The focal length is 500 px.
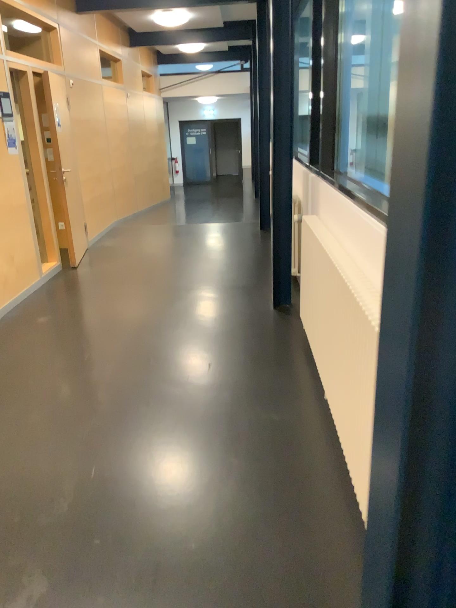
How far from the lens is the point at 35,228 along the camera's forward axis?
4.87 metres

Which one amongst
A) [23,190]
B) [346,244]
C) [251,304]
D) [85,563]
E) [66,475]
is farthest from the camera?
[23,190]

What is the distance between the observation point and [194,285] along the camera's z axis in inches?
189

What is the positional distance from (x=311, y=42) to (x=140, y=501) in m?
3.38

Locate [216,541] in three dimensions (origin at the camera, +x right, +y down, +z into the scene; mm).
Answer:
(-40, 906, 1865)

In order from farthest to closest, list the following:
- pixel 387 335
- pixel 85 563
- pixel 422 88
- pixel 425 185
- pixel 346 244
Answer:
pixel 346 244
pixel 85 563
pixel 387 335
pixel 425 185
pixel 422 88

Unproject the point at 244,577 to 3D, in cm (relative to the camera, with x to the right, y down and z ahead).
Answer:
(6, 95, 172)

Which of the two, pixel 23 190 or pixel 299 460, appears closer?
pixel 299 460

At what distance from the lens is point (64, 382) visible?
3078 millimetres

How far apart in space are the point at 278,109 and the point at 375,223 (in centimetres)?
190

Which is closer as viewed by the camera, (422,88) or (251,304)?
(422,88)

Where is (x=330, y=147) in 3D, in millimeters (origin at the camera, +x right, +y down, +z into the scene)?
(766, -1115, 3734)

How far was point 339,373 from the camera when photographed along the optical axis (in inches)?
87.0

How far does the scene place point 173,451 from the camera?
2.38 metres

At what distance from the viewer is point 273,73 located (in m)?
3.56

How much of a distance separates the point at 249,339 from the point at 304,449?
1.32 metres

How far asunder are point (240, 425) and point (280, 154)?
206 centimetres

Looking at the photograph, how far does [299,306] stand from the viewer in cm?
349

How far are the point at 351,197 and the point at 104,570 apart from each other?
1.98 metres

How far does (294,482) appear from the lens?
2143 mm

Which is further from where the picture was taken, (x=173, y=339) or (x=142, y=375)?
(x=173, y=339)

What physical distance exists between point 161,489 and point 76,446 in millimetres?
554

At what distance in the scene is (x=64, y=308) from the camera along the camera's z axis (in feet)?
14.2
